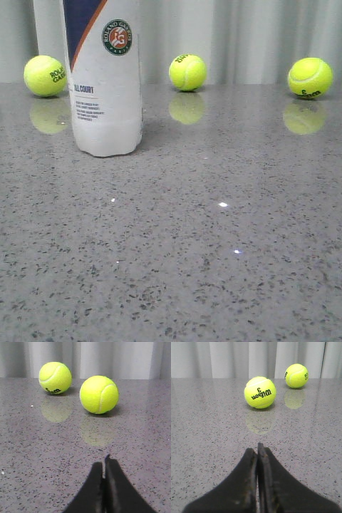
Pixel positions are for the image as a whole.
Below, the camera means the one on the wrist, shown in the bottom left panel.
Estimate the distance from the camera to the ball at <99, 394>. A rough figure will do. 16 inches
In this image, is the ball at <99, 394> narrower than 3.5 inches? Yes
